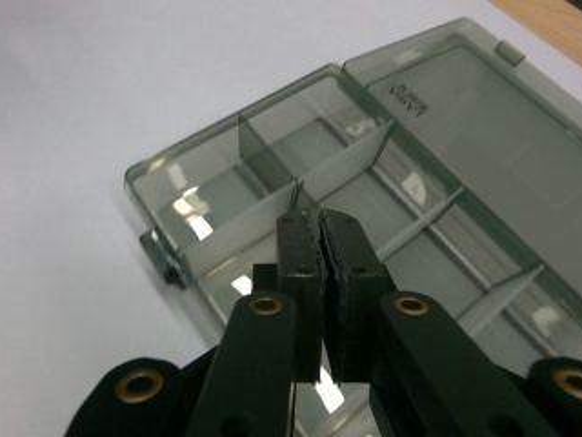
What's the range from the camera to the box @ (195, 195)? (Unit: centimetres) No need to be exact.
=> 22
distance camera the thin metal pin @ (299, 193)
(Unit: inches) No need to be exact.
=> 7
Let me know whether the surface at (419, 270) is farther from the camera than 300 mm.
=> No
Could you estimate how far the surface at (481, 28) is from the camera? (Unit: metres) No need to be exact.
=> 0.29
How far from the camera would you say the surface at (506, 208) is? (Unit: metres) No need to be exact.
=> 0.23
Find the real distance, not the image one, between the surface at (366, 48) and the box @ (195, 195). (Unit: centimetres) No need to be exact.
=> 17
